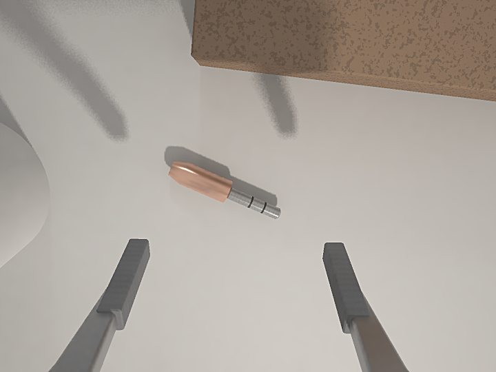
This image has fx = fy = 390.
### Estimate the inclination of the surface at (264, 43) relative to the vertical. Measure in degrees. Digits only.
90

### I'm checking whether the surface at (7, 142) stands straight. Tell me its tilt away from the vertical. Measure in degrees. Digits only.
2

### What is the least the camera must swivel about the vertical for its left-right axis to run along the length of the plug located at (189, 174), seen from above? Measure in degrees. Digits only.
25

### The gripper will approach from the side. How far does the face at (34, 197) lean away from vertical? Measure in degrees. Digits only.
2

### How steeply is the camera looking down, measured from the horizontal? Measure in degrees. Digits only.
77

